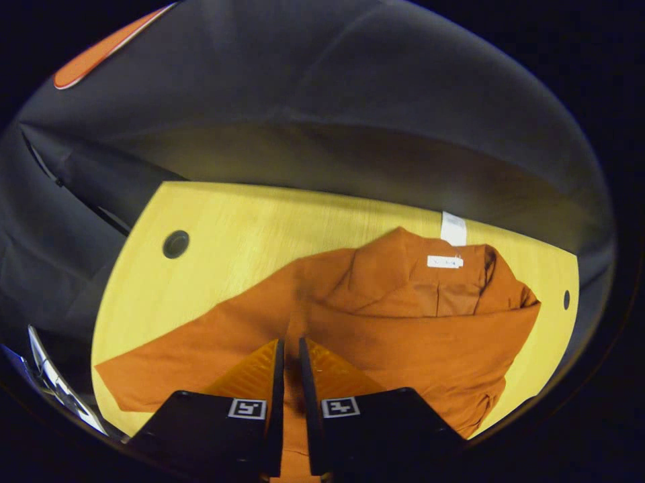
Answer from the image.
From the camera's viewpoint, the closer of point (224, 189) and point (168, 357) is point (168, 357).
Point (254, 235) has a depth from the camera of 0.321m.
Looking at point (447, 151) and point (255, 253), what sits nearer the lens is point (447, 151).
